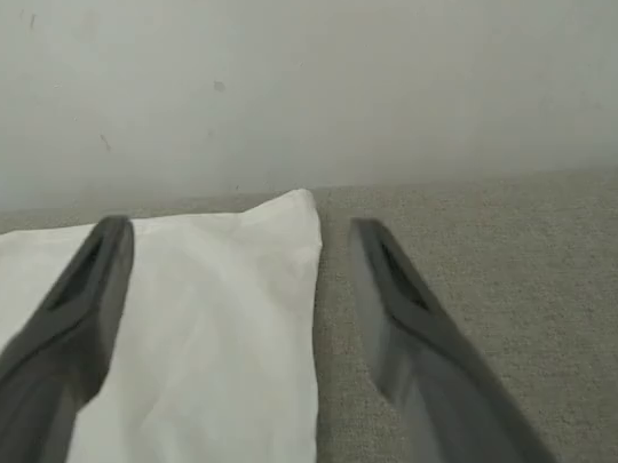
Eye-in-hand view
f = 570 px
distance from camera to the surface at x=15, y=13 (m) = 0.447
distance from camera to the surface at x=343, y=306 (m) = 0.302
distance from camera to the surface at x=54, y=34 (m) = 0.459
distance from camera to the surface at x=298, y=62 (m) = 0.473
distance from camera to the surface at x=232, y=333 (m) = 0.284
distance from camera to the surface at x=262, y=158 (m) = 0.538
